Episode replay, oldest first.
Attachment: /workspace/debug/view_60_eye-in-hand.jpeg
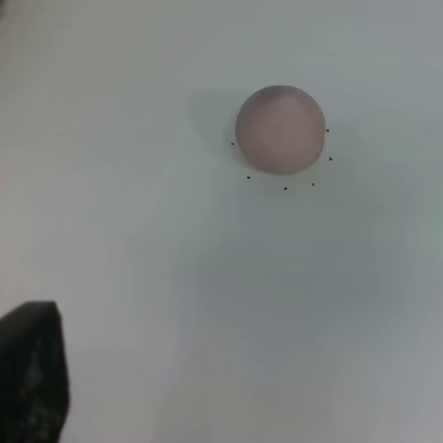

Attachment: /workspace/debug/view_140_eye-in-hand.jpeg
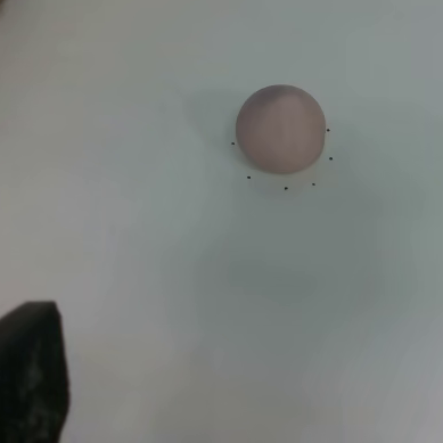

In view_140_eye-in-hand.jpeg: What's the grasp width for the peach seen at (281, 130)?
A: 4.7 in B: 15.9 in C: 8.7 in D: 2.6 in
D
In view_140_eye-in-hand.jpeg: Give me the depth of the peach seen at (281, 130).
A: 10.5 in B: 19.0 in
B
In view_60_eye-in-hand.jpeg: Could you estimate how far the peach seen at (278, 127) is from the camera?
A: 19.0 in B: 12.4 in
A
